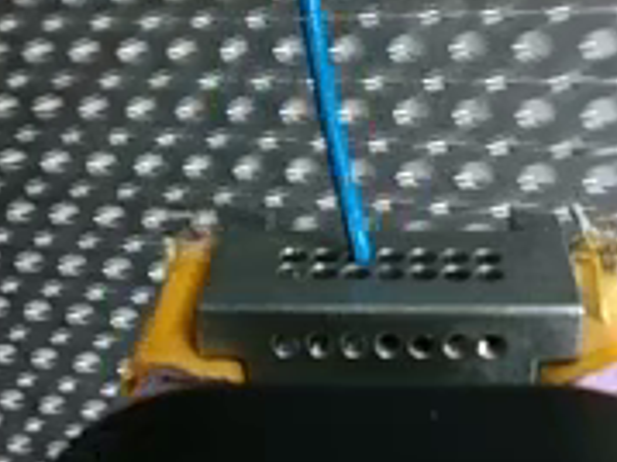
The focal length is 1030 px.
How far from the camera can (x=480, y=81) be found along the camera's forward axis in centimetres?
31.3

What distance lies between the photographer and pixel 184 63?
14.03 inches

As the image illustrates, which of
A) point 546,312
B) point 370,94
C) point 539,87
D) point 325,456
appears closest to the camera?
point 325,456

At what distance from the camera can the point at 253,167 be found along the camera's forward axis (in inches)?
14.02

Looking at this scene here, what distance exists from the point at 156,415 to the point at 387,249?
43 mm

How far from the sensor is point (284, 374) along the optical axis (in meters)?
0.118

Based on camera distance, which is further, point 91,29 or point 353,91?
point 91,29

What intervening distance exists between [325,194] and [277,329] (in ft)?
0.768

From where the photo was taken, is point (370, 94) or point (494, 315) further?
point (370, 94)

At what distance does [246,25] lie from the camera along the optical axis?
0.341 meters

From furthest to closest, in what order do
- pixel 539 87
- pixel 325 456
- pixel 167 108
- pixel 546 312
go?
1. pixel 167 108
2. pixel 539 87
3. pixel 546 312
4. pixel 325 456

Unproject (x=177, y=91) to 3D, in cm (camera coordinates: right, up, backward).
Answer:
(-4.5, 4.8, -36.1)

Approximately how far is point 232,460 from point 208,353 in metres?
0.037

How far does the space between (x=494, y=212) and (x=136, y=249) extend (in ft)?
0.459

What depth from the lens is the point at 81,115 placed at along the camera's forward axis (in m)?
0.382

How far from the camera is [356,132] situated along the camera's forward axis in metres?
0.337

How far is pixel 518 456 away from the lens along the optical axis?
0.263 ft

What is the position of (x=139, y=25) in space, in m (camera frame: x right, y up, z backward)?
(-0.058, 0.070, -0.359)

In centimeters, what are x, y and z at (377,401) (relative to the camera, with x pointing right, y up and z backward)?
(0.6, -1.4, -8.7)

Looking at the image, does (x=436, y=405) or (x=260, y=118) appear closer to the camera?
(x=436, y=405)

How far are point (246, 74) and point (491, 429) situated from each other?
0.902 feet

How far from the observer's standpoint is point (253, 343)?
11.6cm
